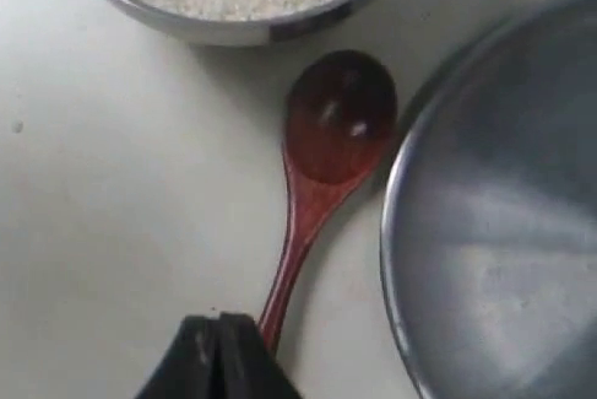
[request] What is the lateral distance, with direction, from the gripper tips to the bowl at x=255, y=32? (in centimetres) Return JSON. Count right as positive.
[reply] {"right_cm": 1.1}
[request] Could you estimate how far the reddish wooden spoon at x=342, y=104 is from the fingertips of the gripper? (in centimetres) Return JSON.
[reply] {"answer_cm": 13.1}
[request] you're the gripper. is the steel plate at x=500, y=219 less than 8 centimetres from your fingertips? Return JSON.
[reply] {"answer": false}
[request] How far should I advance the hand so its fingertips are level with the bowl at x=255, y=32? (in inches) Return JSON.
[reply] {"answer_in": 3.4}
